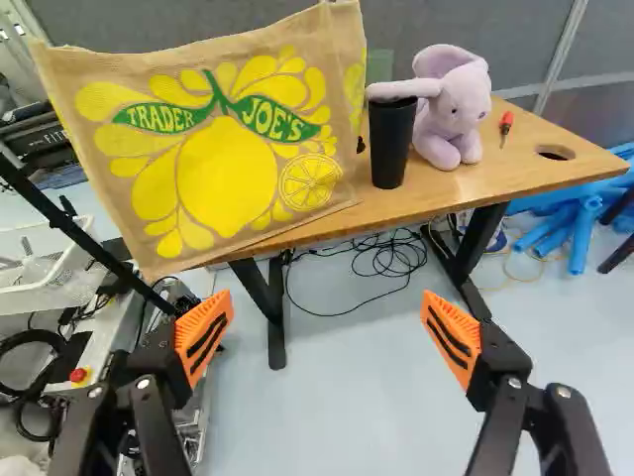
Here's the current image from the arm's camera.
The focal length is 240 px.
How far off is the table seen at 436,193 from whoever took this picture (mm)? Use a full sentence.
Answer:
Measured from the camera, the table seen at 436,193 is 496 millimetres away.
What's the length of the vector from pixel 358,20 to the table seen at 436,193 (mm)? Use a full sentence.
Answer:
The actual distance between pixel 358,20 and the table seen at 436,193 is close to 326 millimetres.
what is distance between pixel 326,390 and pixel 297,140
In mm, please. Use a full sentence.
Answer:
The straight-line distance between pixel 326,390 and pixel 297,140 is 865 millimetres.
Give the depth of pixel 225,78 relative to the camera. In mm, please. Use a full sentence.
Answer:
From where the picture was taken, pixel 225,78 is about 363 millimetres away.
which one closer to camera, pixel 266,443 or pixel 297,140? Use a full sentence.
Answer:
Between pixel 266,443 and pixel 297,140, the one more in the foreground is pixel 297,140.
